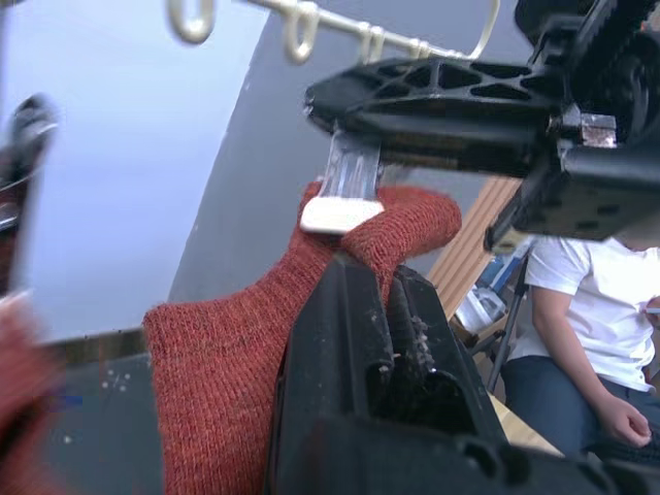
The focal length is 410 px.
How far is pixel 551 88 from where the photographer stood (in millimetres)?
112

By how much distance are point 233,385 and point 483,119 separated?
9.3cm

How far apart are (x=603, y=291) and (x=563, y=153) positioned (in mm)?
1024

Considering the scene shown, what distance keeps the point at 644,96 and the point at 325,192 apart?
85 mm

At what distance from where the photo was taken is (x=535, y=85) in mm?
113

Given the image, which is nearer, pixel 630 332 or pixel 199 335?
pixel 199 335

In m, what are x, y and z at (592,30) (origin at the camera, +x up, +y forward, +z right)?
(0.057, 0.106, 0.069)

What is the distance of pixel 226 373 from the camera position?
83 millimetres

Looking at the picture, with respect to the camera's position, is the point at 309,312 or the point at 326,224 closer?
the point at 309,312

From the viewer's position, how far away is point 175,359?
0.284 ft

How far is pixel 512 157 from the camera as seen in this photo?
0.375 ft

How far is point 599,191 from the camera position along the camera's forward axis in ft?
0.34

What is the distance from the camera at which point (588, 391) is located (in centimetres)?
91.7

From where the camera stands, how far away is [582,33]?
0.11 metres

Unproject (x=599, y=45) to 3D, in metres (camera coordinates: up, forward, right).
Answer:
(0.052, 0.105, 0.070)

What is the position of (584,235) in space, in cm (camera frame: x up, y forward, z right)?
(0.3, 11.7, 7.4)

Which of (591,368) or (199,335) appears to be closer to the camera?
(199,335)

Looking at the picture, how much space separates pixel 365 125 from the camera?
11.8cm

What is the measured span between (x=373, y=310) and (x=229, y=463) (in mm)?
39

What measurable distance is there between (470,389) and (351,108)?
0.09 m

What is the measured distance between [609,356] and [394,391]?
1.12m

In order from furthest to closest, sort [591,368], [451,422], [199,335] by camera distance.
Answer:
[591,368]
[199,335]
[451,422]

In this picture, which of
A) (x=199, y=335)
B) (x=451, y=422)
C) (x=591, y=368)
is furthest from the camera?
(x=591, y=368)
